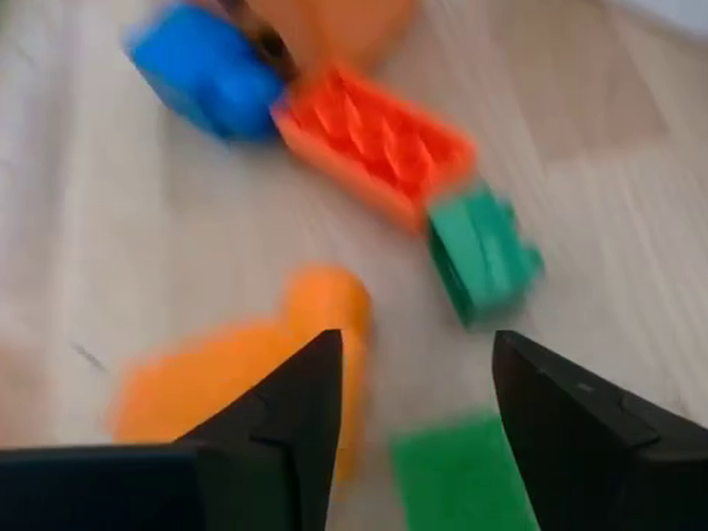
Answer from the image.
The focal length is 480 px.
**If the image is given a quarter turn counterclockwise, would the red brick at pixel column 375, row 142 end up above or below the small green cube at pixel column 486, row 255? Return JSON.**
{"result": "below"}

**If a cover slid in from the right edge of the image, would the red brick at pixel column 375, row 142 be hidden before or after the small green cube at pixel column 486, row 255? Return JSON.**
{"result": "after"}

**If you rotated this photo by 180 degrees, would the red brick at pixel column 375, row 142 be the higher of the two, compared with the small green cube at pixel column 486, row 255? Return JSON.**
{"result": "no"}

